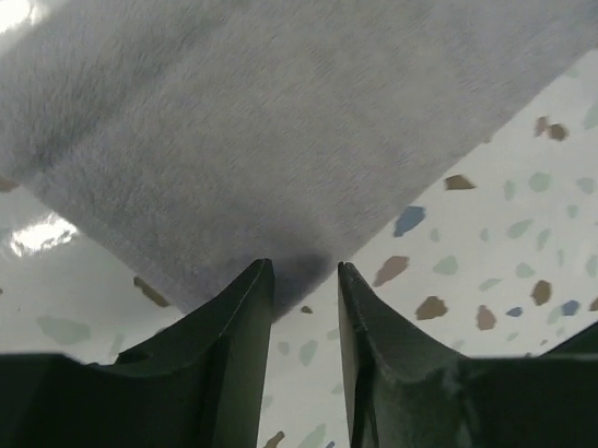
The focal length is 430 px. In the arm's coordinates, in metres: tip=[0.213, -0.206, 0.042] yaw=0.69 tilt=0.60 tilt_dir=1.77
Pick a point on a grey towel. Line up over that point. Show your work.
Grey towel: pixel (244, 97)
Where the gripper would land: (283, 236)
Offset right in the picture ≈ -0.014 m
Offset up in the picture ≈ 0.056 m
Picture right, in the arm's axes = (cos(yaw), sin(yaw)) = (cos(0.69), sin(0.69)) = (0.771, 0.637)
Picture up, in the arm's axes = (-sin(yaw), cos(yaw)) = (-0.637, 0.771)
Move = offset right × picture right + offset up × picture up = -0.014 × (0.771, 0.637) + 0.056 × (-0.637, 0.771) = (-0.046, 0.034) m
New position = tip + move = (0.213, -0.206) + (-0.046, 0.034) = (0.167, -0.172) m
Distance to move = √((-0.046)² + 0.034²) = 0.057 m
Lined up already (within 0.02 m)? 0.057 ≥ 0.02, so no
